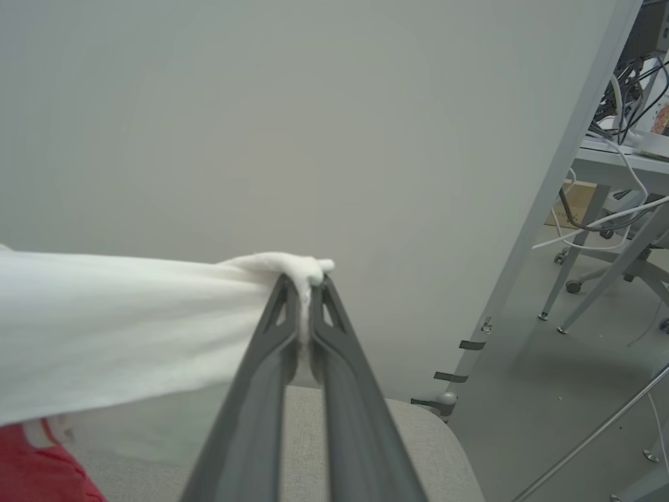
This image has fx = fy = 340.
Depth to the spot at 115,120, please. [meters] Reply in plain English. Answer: The image puts the spot at 115,120 at a depth of 0.524 meters.
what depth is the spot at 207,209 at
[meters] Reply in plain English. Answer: The range from the camera to the spot at 207,209 is 0.594 meters.
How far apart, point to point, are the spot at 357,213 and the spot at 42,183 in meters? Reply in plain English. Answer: The spot at 42,183 lies at a distance from the spot at 357,213 of about 0.597 meters.
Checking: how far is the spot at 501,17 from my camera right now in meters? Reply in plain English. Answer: The camera sees the spot at 501,17 at a depth of 0.447 meters.
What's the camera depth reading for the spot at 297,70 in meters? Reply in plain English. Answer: In this image, the depth of the spot at 297,70 is roughly 0.487 meters.
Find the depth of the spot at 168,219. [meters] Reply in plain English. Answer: Relative to the camera, the spot at 168,219 sits at a depth of 0.606 meters.
